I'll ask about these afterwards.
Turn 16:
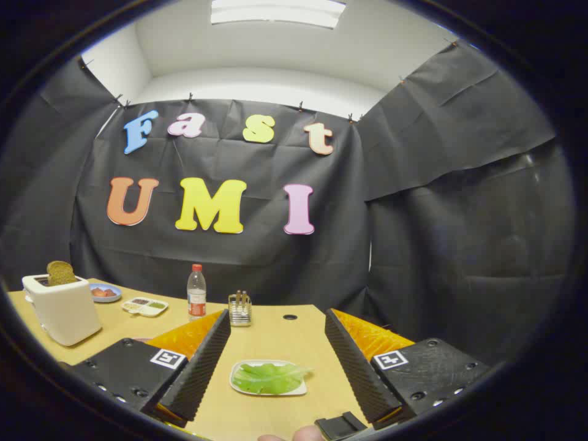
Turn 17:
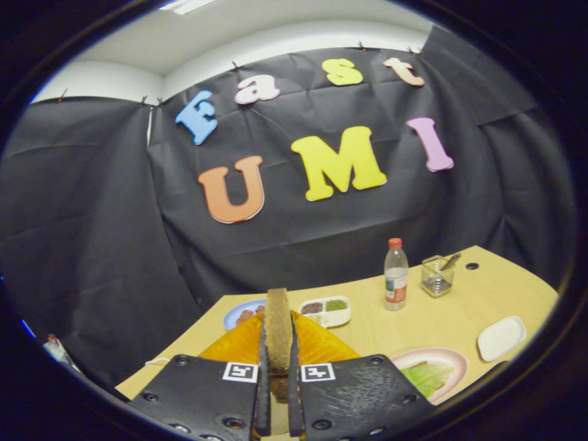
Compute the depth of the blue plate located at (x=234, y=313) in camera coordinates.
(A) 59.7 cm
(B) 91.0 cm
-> (A)
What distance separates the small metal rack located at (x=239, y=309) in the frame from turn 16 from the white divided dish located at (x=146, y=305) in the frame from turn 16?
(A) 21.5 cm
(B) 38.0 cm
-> (B)
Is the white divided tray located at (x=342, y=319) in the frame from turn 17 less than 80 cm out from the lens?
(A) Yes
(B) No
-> (A)
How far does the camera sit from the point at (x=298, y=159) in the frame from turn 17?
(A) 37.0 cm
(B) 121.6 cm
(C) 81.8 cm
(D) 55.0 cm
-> (C)
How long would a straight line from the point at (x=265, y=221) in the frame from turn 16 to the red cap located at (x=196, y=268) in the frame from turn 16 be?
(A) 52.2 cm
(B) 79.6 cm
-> (A)
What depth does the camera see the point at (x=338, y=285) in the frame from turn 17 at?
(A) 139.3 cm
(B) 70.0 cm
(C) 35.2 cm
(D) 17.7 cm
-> (B)
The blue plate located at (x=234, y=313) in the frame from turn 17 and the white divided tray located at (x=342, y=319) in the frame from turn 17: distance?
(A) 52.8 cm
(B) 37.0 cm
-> (B)
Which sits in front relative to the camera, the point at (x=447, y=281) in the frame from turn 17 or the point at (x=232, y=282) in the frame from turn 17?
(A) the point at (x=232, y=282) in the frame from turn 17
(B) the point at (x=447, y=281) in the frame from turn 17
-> (B)
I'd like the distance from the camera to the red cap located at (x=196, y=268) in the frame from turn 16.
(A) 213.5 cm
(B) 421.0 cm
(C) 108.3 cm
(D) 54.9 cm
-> (D)
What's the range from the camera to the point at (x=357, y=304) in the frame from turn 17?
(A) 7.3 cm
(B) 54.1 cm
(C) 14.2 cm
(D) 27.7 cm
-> (B)
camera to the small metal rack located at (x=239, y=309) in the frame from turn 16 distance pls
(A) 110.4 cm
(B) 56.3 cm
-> (B)
